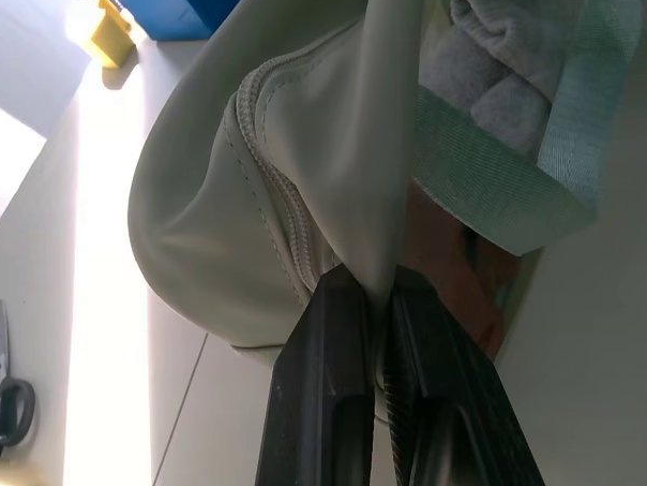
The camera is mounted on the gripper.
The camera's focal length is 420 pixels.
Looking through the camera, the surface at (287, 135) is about 9 cm away.
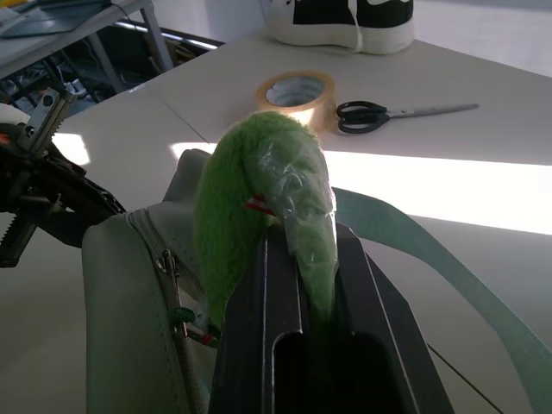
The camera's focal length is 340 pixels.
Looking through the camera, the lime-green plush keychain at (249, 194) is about 9 cm away.
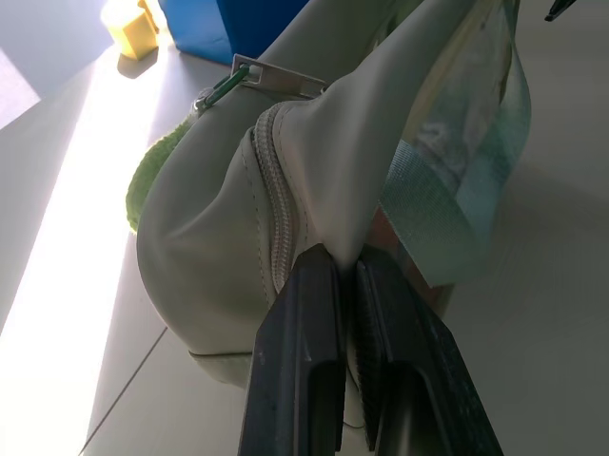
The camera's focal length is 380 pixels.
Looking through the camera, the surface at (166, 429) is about 21 cm away.
